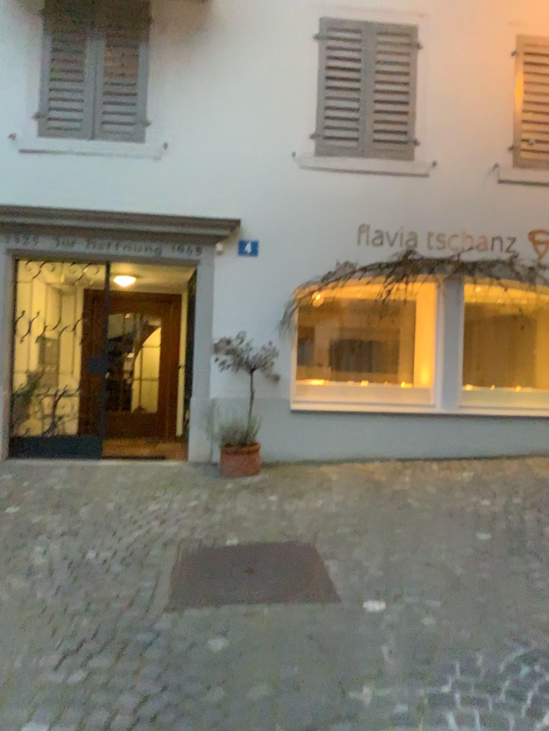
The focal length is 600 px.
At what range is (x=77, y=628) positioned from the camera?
273 centimetres

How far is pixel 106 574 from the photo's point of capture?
3342 mm

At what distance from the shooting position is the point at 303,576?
130 inches

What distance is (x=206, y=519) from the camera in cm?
432

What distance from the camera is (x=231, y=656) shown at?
8.07 ft

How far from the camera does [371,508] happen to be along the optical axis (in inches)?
179

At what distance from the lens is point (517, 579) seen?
10.7 ft

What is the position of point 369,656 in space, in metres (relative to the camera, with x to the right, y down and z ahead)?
(0.39, 1.22, 2.46)

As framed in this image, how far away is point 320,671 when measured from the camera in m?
2.36

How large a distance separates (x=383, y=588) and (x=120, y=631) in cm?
133

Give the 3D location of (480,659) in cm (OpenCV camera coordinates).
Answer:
(84, 122, 244)

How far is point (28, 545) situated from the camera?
3777 mm

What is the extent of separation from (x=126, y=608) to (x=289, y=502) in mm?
1988

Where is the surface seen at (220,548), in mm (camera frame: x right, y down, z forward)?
(-330, 1184, 3742)
